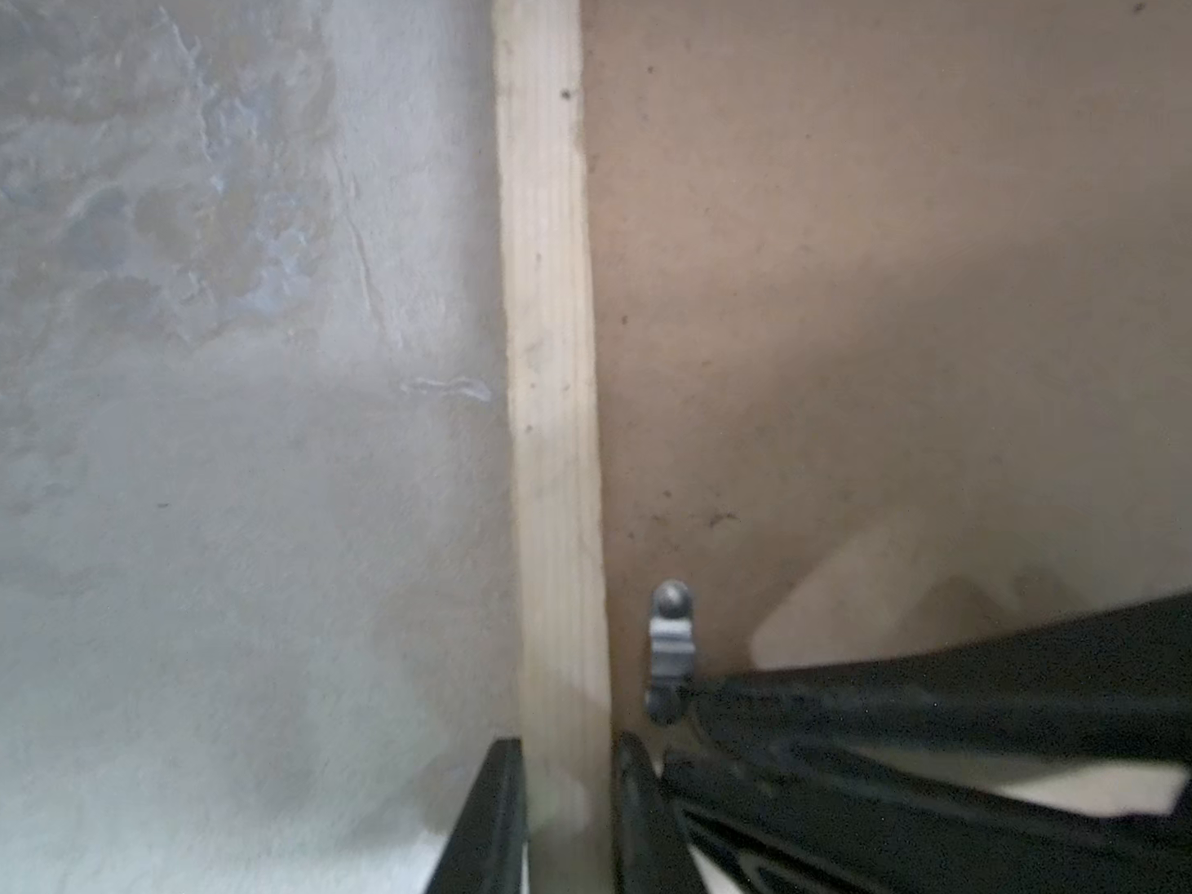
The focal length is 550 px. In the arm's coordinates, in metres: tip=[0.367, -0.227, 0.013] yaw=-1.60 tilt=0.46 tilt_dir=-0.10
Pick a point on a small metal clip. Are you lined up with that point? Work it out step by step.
Small metal clip: at (671, 640)
Going straight down, the gripper lands at: (565, 773)
Gap right in the image ≈ 0.017 m
Gap up in the image ≈ 0.022 m
Image right, in the arm's axes = (cos(yaw), sin(yaw)) = (cos(-1.60), sin(-1.60)) = (-0.029, -1.000)
Image up, in the arm's axes = (-sin(yaw), cos(yaw)) = (1.000, -0.029)
Move = gap right * image right + gap up * image up = 0.017 * (-0.029, -1.000) + 0.022 * (1.000, -0.029) = (0.022, -0.018) m
New position = tip + move = (0.367, -0.227) + (0.022, -0.018) = (0.389, -0.245) m
Length of the move = sqrt(0.022^2 + (-0.018)^2) = 0.028 m
Lined up (within 0.02 m)? 0.028 >= 0.02, so no
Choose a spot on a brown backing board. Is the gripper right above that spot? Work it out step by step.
Brown backing board: at (1001, 279)
Going straight down, the gripper lands at: (565, 773)
Gap right in the image ≈ 0.076 m
Gap up in the image ≈ 0.080 m
Image right, in the arm's axes = (cos(yaw), sin(yaw)) = (cos(-1.60), sin(-1.60)) = (-0.029, -1.000)
Image up, in the arm's axes = (-sin(yaw), cos(yaw)) = (1.000, -0.029)
Move = gap right * image right + gap up * image up = 0.076 * (-0.029, -1.000) + 0.080 * (1.000, -0.029) = (0.078, -0.078) m
New position = tip + move = (0.367, -0.227) + (0.078, -0.078) = (0.445, -0.305) m
Length of the move = sqrt(0.078^2 + (-0.078)^2) = 0.110 m
Lined up (within 0.02 m)? 0.110 >= 0.02, so no
